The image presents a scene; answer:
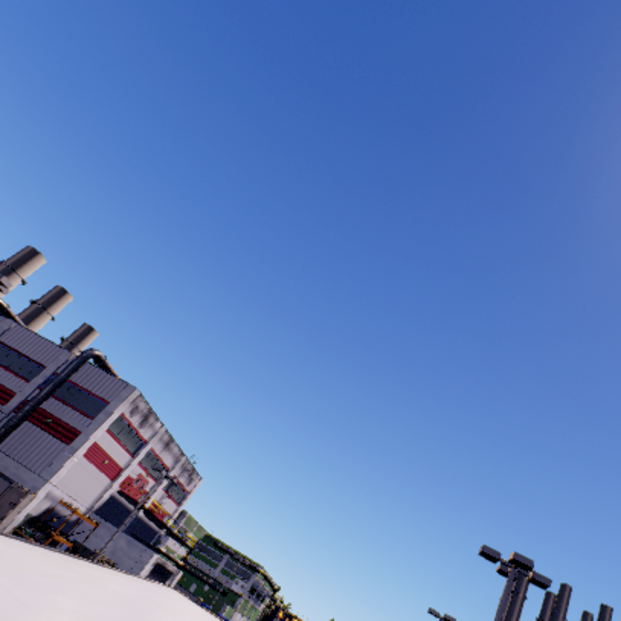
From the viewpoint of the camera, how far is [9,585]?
4539 mm

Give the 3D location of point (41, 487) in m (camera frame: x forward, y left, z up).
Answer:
(42.89, 21.30, -14.74)

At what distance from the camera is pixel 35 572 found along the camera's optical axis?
18.0 ft

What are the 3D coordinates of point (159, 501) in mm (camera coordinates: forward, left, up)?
(60045, 17133, -22942)

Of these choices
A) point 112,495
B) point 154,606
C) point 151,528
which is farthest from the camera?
point 151,528

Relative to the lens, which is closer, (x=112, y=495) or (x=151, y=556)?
(x=151, y=556)

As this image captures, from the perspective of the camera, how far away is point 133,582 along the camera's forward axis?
28.8 ft

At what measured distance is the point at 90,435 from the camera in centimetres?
4548

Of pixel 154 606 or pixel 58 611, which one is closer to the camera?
pixel 58 611

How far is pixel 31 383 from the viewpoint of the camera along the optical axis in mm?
49495

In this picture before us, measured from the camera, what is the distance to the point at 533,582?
15404mm

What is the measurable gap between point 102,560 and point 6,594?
47.9 meters

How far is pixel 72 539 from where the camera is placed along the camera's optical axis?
48.0m

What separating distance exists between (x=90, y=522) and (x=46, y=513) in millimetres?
3933

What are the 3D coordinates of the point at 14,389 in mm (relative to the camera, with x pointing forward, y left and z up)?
(49464, 26679, -7704)

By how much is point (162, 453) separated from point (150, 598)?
51731 mm

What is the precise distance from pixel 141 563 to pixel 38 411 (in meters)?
16.6

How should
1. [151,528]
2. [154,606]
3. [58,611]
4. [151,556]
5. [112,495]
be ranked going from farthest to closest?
[151,528] → [112,495] → [151,556] → [154,606] → [58,611]

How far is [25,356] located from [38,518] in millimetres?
15789

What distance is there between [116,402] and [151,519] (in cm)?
2050

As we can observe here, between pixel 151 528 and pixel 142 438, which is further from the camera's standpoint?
pixel 151 528

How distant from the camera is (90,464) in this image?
155 ft

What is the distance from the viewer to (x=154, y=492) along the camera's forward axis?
58.0 metres
